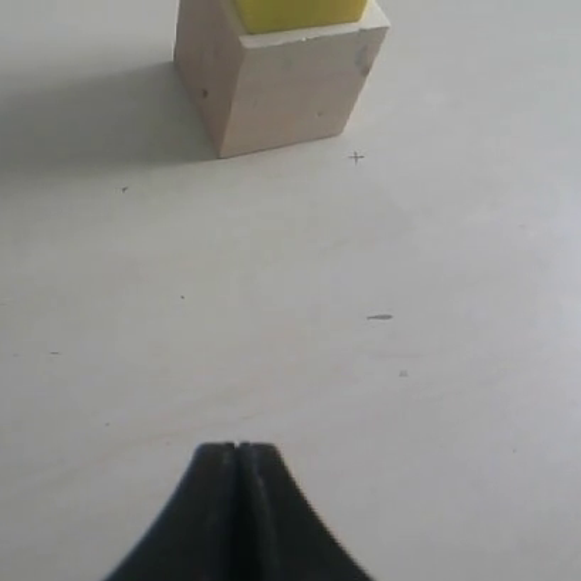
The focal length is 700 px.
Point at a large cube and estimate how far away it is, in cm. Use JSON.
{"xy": [269, 91], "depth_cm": 35.7}
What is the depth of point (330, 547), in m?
0.084
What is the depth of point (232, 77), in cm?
34.6
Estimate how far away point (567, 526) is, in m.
0.323
